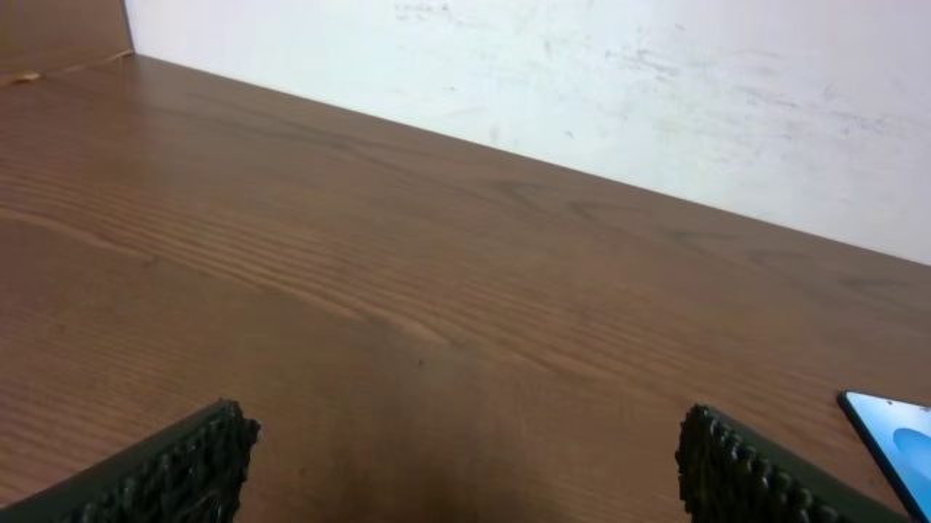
### How far into the scene is the phone, counting from the camera?
[A] 33.6 cm
[B] 137.8 cm
[C] 16.6 cm
[D] 68.1 cm
A

### Relative to my fingertips, how far to the side is the phone?
[A] 30.3 cm to the left
[B] 30.3 cm to the right
B

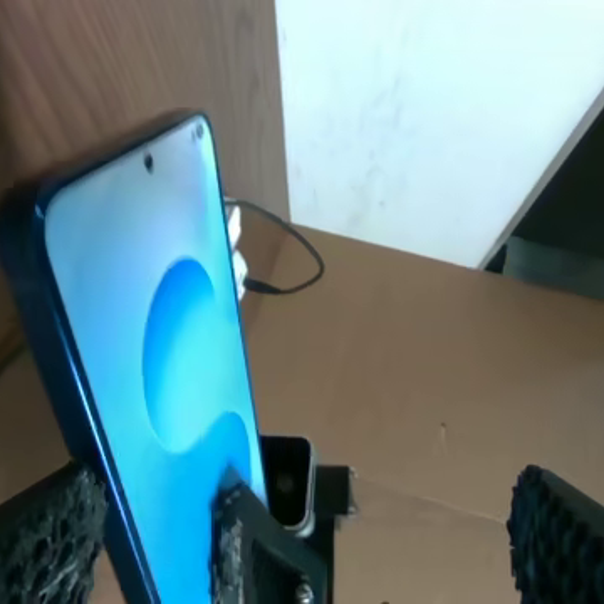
### How far into the scene is the phone at pixel (109,225), counting from the camera?
[A] 9.2 cm
[B] 4.3 cm
A

### Relative to my fingertips, how far to the side is the phone at pixel (109,225)?
[A] 3.4 cm to the right
[B] 3.4 cm to the left
B

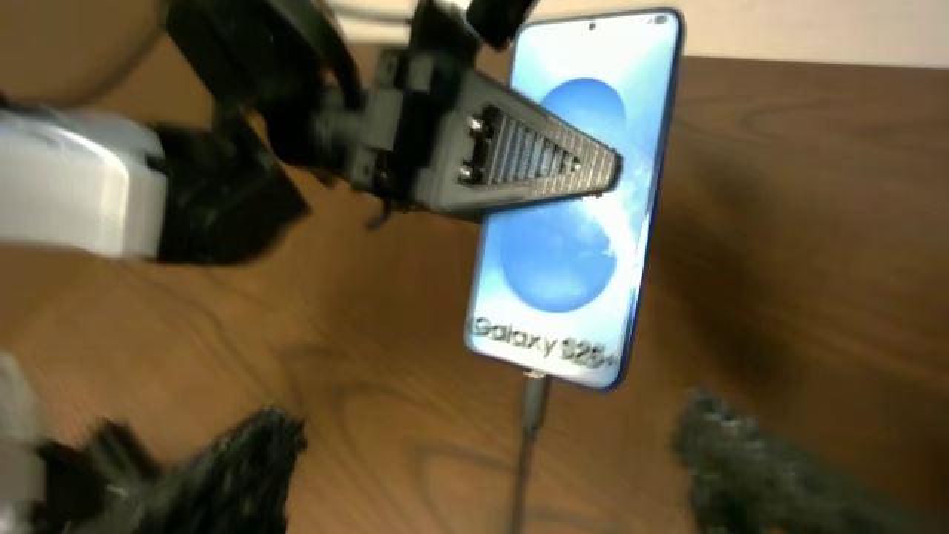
### How far into the scene is the phone, counting from the camera?
[A] 20.2 cm
[B] 10.9 cm
A

### Relative to my fingertips, how far to the side is the phone?
[A] 3.6 cm to the left
[B] 3.6 cm to the right
B

